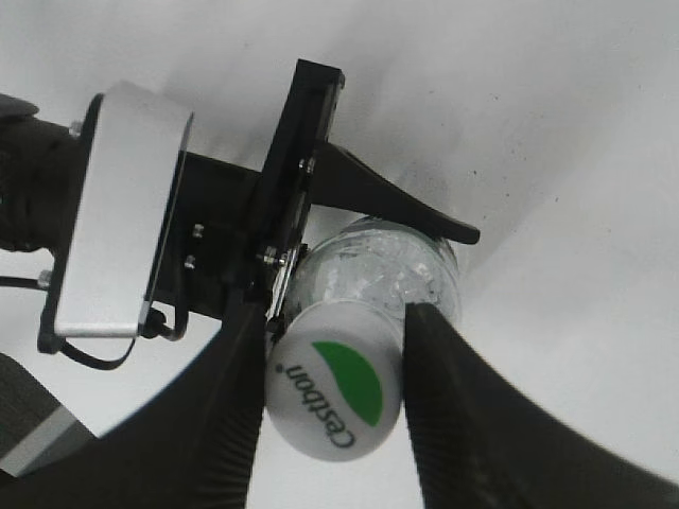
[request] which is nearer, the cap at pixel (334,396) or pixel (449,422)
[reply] pixel (449,422)
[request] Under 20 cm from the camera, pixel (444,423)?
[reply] Yes.
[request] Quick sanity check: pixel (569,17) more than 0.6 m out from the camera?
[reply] No.
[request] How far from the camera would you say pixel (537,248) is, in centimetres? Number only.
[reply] 26.2
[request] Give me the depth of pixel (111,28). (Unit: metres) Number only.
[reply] 0.298
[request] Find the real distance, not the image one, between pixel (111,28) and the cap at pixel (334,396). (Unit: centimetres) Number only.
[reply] 27.6
